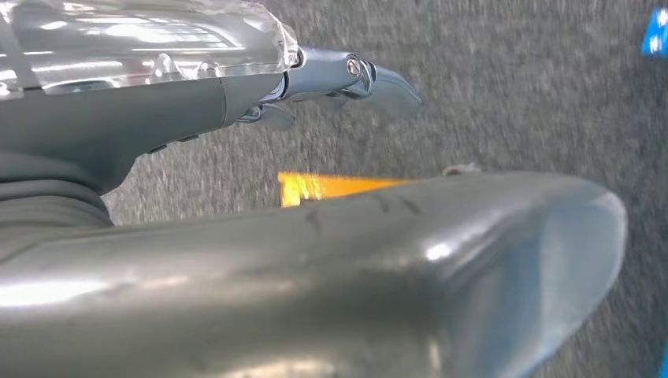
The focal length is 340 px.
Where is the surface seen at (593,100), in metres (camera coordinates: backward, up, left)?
(-0.241, 0.062, -0.186)

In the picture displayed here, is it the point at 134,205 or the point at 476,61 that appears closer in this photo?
the point at 476,61

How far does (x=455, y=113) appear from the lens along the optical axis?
0.266 meters

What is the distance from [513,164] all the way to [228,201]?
0.821 feet

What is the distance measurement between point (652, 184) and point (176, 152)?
0.395 meters

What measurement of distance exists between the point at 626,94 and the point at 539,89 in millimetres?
55

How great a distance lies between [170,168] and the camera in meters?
0.339

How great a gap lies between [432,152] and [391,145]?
0.033 metres

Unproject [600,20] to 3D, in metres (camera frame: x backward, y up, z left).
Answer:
(-0.234, 0.115, -0.185)

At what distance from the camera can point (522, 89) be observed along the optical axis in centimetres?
25.2

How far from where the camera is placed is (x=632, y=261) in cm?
24.8

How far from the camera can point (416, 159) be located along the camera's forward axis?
0.911ft

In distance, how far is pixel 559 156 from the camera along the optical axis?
25.2cm

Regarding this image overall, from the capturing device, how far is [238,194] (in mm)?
323

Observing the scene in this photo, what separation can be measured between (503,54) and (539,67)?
0.027 meters

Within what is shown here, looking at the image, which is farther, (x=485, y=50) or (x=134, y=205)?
(x=134, y=205)

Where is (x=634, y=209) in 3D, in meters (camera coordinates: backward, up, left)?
(-0.244, -0.017, -0.217)

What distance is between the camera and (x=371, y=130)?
0.931ft

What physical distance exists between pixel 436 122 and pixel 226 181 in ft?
0.649

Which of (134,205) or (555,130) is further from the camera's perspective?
(134,205)

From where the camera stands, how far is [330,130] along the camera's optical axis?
0.292 metres
